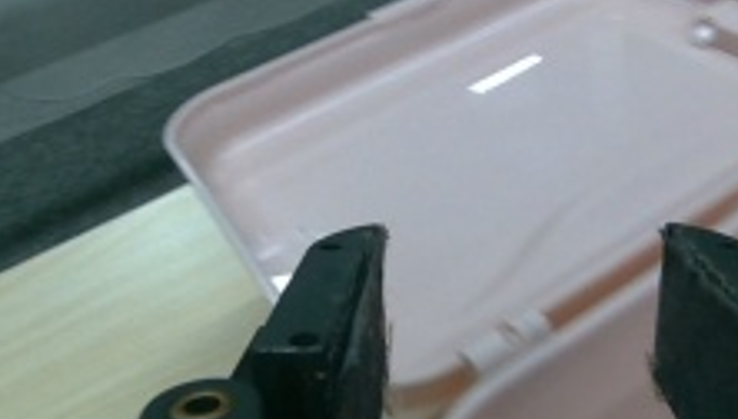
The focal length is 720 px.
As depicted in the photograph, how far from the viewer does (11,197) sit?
4.438ft

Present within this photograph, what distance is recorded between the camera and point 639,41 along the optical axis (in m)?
0.275

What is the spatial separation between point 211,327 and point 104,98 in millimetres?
1294

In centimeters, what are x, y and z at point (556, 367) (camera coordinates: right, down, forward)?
(4.4, 3.7, 16.4)

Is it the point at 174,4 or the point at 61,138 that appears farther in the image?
the point at 174,4

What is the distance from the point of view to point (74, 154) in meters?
1.403

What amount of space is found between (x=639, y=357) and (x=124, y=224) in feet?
0.891

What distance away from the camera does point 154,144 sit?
1384 millimetres

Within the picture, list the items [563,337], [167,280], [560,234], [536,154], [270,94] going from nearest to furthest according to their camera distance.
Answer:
[563,337], [560,234], [536,154], [270,94], [167,280]

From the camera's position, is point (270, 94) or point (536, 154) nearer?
point (536, 154)

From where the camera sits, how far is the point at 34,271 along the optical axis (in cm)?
36.5

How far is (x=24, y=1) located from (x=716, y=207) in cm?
191.3

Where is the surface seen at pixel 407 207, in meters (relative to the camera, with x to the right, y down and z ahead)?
(0.014, 0.000, 0.246)

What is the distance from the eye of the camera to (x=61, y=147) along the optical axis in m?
1.424

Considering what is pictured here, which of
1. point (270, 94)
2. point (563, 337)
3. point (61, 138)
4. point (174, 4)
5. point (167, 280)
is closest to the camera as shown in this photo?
point (563, 337)

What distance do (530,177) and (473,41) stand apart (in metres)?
0.081

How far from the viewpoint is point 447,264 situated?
22.7cm

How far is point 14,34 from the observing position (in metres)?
1.721

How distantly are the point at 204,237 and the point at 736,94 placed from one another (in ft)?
0.807

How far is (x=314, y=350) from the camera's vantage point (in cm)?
7.3

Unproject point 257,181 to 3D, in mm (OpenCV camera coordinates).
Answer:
(-39, -10, 268)

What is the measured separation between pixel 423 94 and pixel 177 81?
1.301 metres
